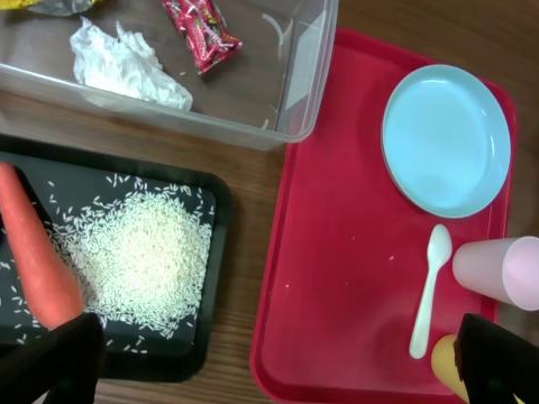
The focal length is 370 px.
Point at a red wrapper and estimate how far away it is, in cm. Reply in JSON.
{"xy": [197, 17], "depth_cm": 35.0}
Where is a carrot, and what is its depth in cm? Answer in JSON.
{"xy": [52, 290], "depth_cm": 29.3}
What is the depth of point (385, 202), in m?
0.425
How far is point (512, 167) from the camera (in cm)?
48.6
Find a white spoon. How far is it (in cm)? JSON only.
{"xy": [441, 242], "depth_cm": 43.6}
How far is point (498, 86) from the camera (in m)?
0.472
